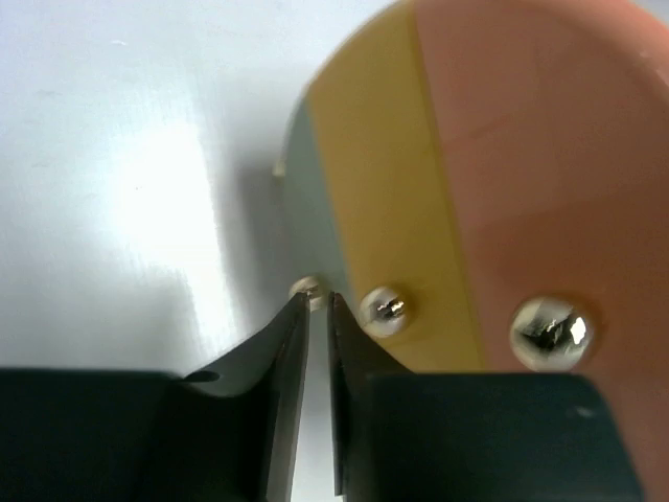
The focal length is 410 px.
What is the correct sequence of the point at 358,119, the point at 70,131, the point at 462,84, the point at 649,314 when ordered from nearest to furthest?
the point at 649,314
the point at 462,84
the point at 358,119
the point at 70,131

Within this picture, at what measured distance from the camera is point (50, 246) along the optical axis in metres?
0.229

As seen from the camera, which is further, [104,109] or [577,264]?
[104,109]

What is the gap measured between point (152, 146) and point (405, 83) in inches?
7.20

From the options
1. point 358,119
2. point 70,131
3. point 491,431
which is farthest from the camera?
point 70,131

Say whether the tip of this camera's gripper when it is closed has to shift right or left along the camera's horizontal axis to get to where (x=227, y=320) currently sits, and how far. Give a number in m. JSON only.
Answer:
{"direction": "left", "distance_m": 0.066}

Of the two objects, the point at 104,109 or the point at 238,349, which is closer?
the point at 238,349

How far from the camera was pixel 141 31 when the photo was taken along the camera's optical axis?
253mm

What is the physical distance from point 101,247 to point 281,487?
211mm

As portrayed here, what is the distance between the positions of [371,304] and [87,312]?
178 mm

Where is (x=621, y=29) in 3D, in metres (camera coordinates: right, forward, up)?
(0.059, 0.084, 0.047)

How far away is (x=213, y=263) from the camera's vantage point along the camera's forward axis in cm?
27.1

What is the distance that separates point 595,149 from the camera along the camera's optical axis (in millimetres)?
91

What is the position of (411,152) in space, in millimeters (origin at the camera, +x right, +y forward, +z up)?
(26, 139, 36)

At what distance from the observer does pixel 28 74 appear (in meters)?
0.226

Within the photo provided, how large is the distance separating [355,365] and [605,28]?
0.088m

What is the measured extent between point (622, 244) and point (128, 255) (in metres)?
0.247

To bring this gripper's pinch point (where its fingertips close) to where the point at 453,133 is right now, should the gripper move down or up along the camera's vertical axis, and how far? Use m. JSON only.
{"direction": "up", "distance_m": 0.054}

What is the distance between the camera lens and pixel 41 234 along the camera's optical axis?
22.7 centimetres

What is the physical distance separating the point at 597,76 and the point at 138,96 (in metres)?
0.250

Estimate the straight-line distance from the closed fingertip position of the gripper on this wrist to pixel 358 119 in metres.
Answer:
0.073

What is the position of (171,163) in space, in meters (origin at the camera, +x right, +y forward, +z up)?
(-0.104, 0.260, 0.060)

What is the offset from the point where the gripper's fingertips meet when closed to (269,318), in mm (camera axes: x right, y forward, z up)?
(-40, 139, -26)

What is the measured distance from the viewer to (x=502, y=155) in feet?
0.361

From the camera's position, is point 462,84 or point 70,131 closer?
point 462,84

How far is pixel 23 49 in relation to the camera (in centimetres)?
22.5

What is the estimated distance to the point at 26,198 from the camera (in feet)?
0.736
